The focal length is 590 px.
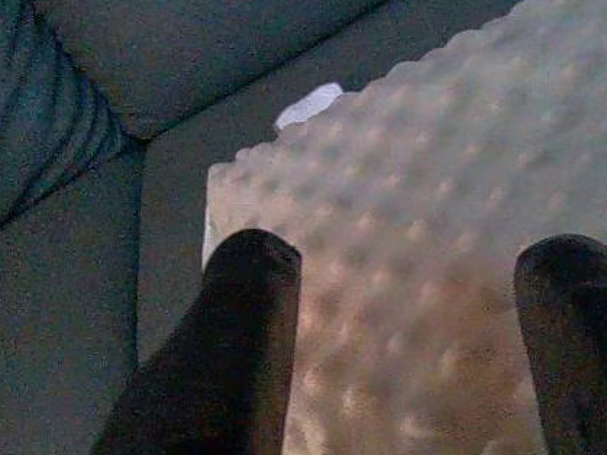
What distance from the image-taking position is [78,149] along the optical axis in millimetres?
452

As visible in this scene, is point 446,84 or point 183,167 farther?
point 183,167

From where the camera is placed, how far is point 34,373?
0.345 m

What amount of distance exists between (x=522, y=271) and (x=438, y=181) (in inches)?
2.87

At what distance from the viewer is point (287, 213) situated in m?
0.198

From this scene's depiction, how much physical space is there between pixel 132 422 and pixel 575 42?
0.175 meters

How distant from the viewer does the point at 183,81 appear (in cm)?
43.3

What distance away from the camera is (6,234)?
45.0 cm

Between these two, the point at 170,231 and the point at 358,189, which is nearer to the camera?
the point at 358,189

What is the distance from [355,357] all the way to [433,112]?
0.092 m

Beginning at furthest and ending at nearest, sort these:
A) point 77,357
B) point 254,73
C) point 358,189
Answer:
point 254,73, point 77,357, point 358,189

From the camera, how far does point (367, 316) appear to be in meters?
0.149

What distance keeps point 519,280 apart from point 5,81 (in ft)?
1.394

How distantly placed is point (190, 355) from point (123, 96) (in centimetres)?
41.3

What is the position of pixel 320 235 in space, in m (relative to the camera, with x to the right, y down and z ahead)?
(0.006, 0.003, 0.181)

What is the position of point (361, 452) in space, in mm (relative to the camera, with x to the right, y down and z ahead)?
(12, 48, 123)

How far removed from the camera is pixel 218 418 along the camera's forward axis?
0.203 feet

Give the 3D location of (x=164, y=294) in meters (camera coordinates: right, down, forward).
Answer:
(-0.078, 0.038, 0.344)

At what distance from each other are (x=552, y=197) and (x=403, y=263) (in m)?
0.042

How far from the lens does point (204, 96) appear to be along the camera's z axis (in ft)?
1.427

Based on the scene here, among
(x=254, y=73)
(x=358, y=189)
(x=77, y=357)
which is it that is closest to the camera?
(x=358, y=189)

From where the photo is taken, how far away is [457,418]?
11.5 centimetres

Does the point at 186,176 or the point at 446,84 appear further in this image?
the point at 186,176
